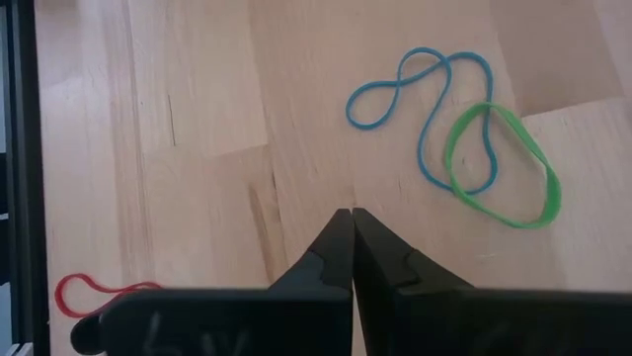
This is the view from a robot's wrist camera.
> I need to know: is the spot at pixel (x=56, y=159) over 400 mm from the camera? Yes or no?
No
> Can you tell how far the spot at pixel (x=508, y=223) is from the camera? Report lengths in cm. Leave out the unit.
16.5
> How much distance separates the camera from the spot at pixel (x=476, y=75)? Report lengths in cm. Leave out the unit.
17.7
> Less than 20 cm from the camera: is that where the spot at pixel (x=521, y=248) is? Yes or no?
Yes
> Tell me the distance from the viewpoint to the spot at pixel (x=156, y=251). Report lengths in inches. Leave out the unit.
8.4
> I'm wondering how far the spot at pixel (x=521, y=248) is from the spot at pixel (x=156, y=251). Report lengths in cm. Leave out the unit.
21.8
